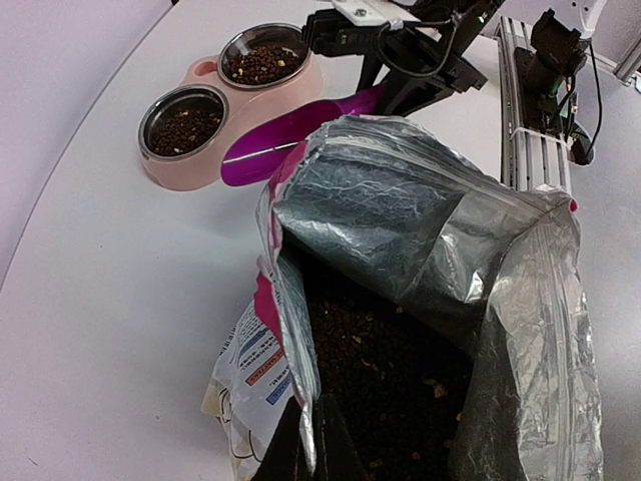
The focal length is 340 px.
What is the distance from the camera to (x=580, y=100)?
454 millimetres

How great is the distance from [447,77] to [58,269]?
0.547 meters

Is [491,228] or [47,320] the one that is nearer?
[491,228]

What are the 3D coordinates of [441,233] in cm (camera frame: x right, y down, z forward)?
(6.9, 0.0, 17.2)

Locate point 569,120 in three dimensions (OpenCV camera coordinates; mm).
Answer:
(419, -185, 422)

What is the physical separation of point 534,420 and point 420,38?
245mm

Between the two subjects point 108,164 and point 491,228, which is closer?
point 491,228

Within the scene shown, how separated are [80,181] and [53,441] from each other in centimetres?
40.5

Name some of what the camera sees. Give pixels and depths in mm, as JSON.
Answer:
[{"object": "pouch", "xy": [401, 199], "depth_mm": 158}]

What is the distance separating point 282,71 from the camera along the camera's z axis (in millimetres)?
449

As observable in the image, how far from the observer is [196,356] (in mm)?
364

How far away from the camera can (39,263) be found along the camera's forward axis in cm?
42.0

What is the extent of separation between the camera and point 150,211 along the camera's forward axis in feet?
1.425

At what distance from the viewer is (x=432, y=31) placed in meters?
0.210

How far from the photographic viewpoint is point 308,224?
0.167 m

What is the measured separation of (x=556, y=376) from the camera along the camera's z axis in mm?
111

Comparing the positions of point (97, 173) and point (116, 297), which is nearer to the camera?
point (116, 297)

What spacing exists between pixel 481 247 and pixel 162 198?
406 mm
